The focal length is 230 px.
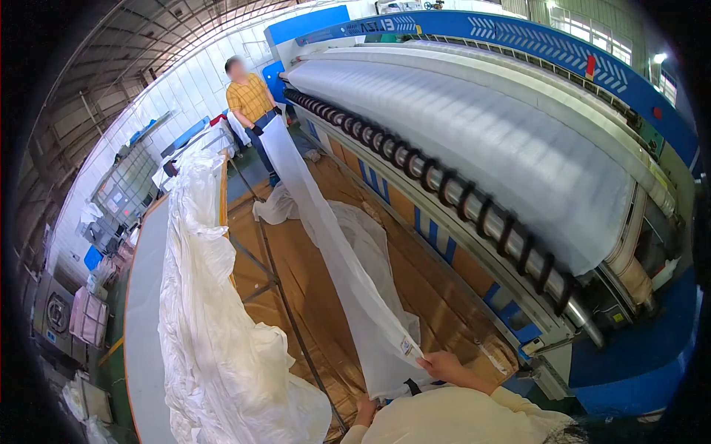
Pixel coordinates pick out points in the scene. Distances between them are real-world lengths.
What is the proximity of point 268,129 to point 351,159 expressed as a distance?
103.7cm

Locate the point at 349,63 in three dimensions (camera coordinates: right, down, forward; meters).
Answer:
(-0.097, -1.216, 1.301)

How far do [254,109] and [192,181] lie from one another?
118.8 centimetres

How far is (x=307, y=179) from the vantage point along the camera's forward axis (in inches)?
76.48

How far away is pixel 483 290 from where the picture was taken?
1.210 meters

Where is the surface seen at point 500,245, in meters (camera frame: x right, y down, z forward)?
(0.450, 0.043, 0.648)

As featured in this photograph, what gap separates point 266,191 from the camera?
8.389 feet

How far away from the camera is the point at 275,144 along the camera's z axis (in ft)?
7.273

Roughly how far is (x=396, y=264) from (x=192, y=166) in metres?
1.854

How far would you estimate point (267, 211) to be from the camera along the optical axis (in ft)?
7.553

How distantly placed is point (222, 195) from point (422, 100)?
129.3 centimetres

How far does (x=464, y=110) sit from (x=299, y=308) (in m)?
1.583

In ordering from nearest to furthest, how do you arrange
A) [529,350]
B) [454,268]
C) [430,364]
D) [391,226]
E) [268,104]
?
[430,364]
[529,350]
[454,268]
[391,226]
[268,104]

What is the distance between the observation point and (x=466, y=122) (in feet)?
1.971

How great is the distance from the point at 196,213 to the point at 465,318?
1.766 metres

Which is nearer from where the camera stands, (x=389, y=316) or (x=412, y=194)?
(x=389, y=316)

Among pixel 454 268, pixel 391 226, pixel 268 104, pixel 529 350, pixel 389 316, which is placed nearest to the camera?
pixel 389 316

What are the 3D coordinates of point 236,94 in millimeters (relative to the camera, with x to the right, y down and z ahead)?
(-1308, -1425, 1756)

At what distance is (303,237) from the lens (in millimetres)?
2094

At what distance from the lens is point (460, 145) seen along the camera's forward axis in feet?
2.057

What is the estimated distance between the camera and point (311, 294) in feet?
5.370

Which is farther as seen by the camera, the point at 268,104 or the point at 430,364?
the point at 268,104

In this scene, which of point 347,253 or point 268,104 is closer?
point 347,253
